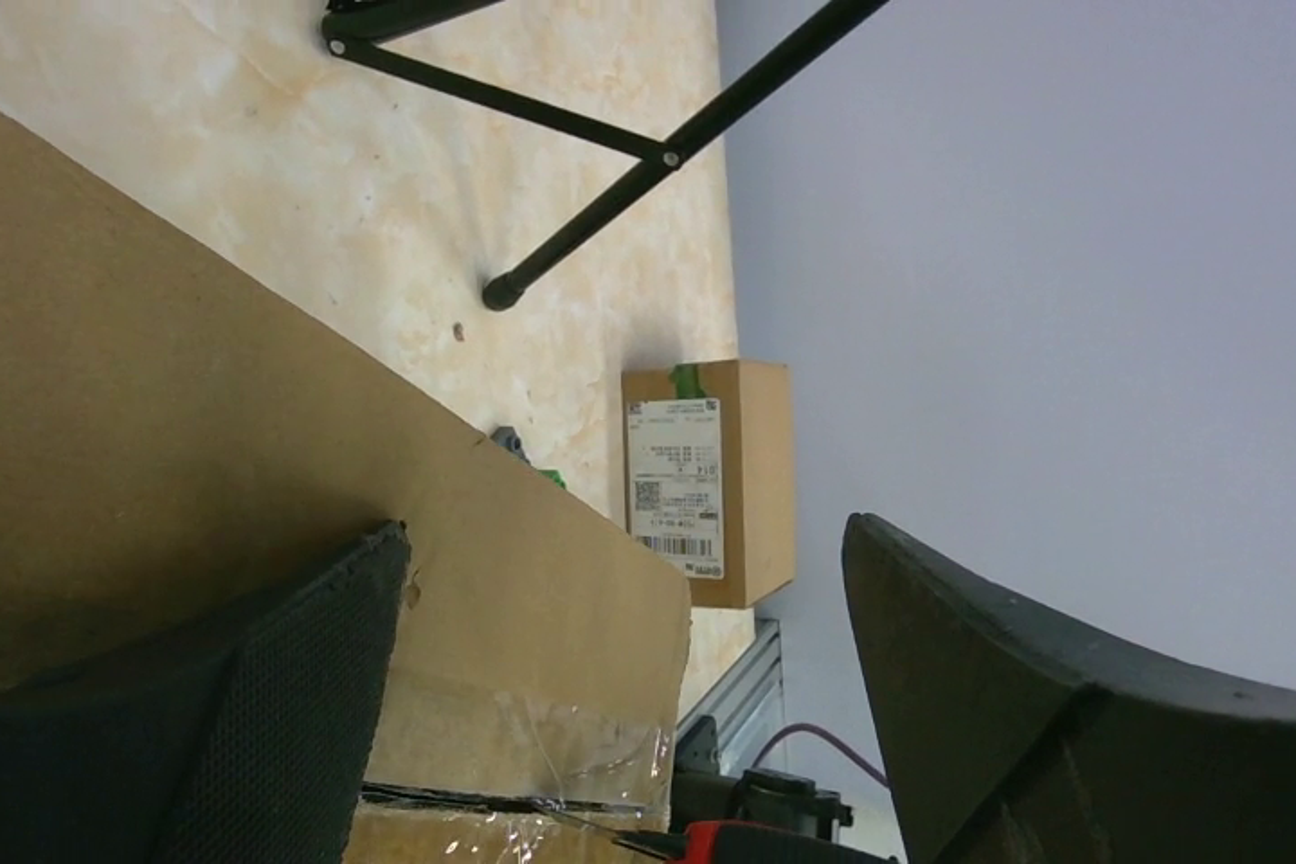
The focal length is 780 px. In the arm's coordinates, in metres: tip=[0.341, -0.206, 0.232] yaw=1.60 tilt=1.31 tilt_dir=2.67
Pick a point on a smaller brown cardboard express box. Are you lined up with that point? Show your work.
Smaller brown cardboard express box: pixel (706, 409)
Where the gripper would land if it went straight down: (470, 533)
Error right in the image ~ 0.380 m
Error up in the image ~ 0.094 m
Image right, in the arm's axes = (cos(yaw), sin(yaw)) = (cos(1.60), sin(1.60)) = (-0.029, 1.000)
Image up, in the arm's axes = (-sin(yaw), cos(yaw)) = (-1.000, -0.029)
Move = error right * image right + error up * image up = 0.380 * (-0.029, 1.000) + 0.094 * (-1.000, -0.029) = (-0.105, 0.377) m
Goal = tip + move = (0.341, -0.206) + (-0.105, 0.377) = (0.236, 0.171) m
Distance to move = sqrt((-0.105)**2 + 0.377**2) = 0.391 m
Lined up (within 0.02 m)? 0.391 >= 0.02, so no
